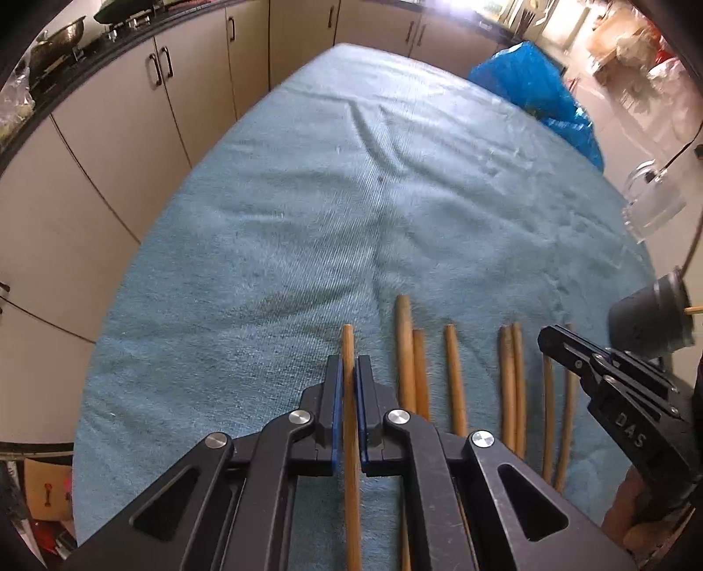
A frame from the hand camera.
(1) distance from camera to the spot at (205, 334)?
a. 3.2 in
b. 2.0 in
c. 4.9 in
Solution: c
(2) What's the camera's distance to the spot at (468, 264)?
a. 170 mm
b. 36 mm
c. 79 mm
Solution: a
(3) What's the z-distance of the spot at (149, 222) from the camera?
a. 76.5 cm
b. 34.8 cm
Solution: a
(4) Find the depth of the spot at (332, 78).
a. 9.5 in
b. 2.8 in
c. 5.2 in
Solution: a
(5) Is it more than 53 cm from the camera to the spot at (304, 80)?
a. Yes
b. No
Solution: b
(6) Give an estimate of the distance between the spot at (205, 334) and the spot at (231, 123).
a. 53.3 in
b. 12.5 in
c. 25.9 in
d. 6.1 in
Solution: a
